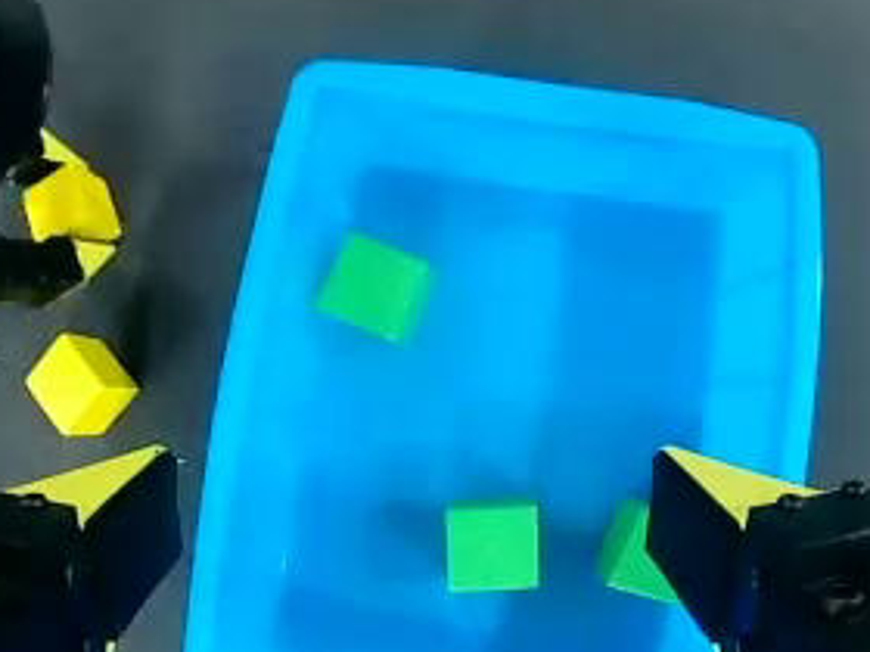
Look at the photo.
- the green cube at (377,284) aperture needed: 0.033 meters.
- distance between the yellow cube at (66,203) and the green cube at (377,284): 0.140 meters.
